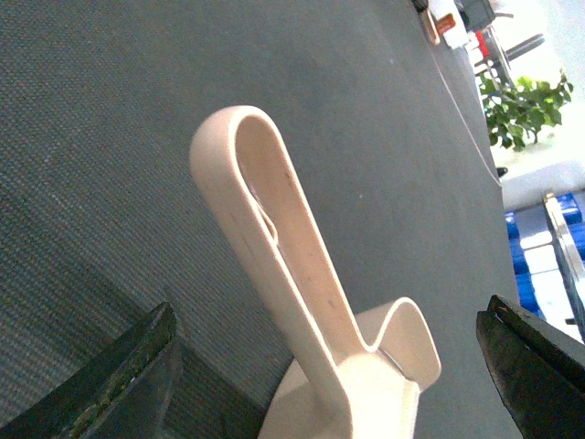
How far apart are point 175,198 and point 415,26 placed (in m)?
1.01

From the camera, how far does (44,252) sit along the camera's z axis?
0.446 feet

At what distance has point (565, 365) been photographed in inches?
2.86

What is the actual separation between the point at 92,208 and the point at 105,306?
0.137ft

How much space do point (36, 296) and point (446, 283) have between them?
47.8 cm

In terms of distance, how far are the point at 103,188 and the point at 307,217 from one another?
9.9cm

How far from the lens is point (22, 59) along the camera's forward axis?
15.1cm

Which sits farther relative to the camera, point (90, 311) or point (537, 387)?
point (90, 311)

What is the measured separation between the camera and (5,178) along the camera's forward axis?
13.3 centimetres

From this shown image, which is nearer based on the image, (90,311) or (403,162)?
(90,311)

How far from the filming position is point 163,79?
20.7cm

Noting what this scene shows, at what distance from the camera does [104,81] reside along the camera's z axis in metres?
0.18

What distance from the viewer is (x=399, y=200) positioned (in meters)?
0.46

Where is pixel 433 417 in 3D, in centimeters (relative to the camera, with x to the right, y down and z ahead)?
(12.7, 18.2, 34.7)

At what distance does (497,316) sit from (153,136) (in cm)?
17.4

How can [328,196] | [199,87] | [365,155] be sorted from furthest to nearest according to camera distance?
[365,155] > [328,196] > [199,87]

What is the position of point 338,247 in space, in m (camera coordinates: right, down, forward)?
(0.031, 0.016, 0.304)

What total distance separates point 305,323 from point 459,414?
1.234 ft

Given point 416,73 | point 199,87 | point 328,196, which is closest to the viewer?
point 199,87

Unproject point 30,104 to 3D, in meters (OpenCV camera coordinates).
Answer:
(-0.110, -0.050, 0.148)

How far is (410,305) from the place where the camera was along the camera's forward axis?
0.23 meters

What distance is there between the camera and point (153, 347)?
88 millimetres

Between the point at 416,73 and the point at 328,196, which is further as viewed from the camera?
the point at 416,73
